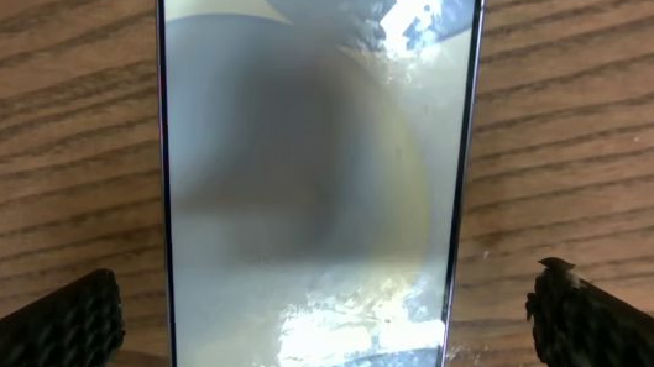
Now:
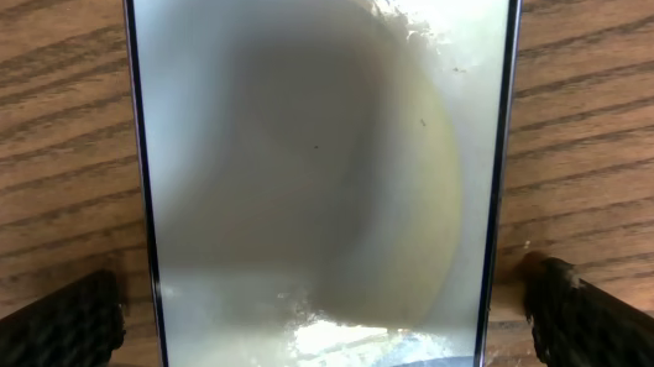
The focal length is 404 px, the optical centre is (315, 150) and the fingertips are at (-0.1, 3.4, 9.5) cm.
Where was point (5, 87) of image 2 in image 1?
[49, 107]
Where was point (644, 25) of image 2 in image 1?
[579, 77]
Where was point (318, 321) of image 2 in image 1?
[306, 315]
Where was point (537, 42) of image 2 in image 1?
[493, 87]
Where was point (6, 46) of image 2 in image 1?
[53, 73]
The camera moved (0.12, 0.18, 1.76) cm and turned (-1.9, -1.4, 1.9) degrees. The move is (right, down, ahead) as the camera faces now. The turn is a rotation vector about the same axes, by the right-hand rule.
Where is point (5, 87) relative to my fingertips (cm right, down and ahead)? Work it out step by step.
In image 1: (49, 107)
Lens distortion: small
With the camera's turn undone = (49, 107) rotated by (1.9, 1.4, -1.9) degrees = (61, 103)
Shift in x = 61 - 5 = 56 px
Pixels from centre = 61 - 315 = -254 px
Depth = (focal length * move right - pixels from centre * move ahead) / shift = (404 * 0.12 - (-254) * 1.76) / 56 = (48.48 - (-447.04)) / 56 = 495.52 / 56 = 8.8 cm
Right of the camera = (x - centre x) * depth / focal length = (5 - 315) * 8.8 / 404 = -6.8 cm
Down from the camera = (y - centre y) * depth / focal length = (87 - 150) * 8.8 / 404 = -1.4 cm
Offset = (right, down, depth) - fingertips = (-6.8, -1.4, 8.8) - (-0.1, 3.4, 9.5) = (-6.7, -4.8, -0.7) cm
If I closed now, would that point be between the fingertips? no
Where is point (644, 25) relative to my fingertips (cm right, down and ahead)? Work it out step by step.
In image 1: (579, 77)
Lens distortion: small
With the camera's turn undone = (579, 77) rotated by (1.9, 1.4, -1.9) degrees = (592, 53)
Shift in x = 592 - 644 = -52 px
Pixels from centre = 592 - 315 = 277 px
Depth = (focal length * move right - pixels from centre * move ahead) / shift = (404 * 0.12 - 277 * 1.76) / (-52) = (48.48 - 487.52) / (-52) = -439.04 / (-52) = 8.4 cm
Right of the camera = (x - centre x) * depth / focal length = (644 - 315) * 8.4 / 404 = 6.8 cm
Down from the camera = (y - centre y) * depth / focal length = (25 - 150) * 8.4 / 404 = -2.6 cm
Offset = (right, down, depth) - fingertips = (6.8, -2.6, 8.4) - (-0.1, 3.4, 9.5) = (6.9, -6.0, -1.1) cm
If I closed now, would that point be between the fingertips? no
